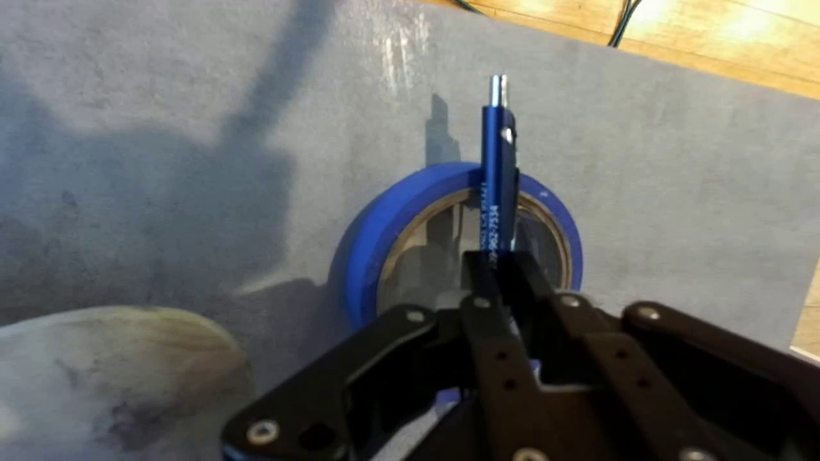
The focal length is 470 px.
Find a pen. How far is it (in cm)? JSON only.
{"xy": [499, 172], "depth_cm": 15.8}
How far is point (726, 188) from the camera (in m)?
0.247
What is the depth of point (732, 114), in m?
0.238
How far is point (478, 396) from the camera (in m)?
0.087
